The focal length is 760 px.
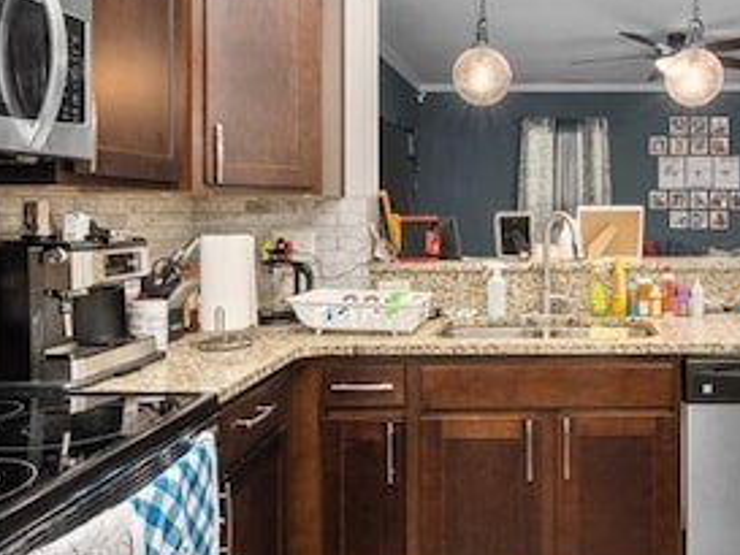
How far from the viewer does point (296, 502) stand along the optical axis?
2.53 m

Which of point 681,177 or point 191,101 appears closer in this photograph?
point 191,101

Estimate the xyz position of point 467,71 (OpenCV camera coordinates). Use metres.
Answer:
(0.48, -0.98, 3.54)

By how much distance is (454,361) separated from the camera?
7.93 ft

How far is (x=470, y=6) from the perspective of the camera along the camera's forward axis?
16.8ft

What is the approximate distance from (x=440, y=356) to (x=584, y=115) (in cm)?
630

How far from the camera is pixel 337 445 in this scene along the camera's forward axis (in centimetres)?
251

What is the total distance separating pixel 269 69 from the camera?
8.48 feet

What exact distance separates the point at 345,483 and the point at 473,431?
427 millimetres

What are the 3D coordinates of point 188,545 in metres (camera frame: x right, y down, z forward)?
(-0.31, 0.49, 1.59)

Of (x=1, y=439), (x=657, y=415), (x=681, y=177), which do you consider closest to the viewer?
(x=1, y=439)

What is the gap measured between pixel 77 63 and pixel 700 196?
727cm

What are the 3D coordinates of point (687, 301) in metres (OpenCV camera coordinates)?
(1.28, 0.10, 2.89)

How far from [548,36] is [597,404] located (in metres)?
4.35

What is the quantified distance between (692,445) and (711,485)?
139 millimetres

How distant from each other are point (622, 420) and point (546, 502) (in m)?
0.35

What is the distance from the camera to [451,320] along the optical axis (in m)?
2.95

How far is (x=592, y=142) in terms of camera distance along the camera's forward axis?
7923 mm

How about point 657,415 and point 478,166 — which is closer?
point 657,415

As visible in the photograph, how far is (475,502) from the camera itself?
7.97ft

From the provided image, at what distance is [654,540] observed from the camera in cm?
231

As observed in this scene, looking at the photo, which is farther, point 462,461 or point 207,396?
point 462,461

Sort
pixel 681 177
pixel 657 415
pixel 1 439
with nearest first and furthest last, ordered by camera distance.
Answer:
pixel 1 439, pixel 657 415, pixel 681 177
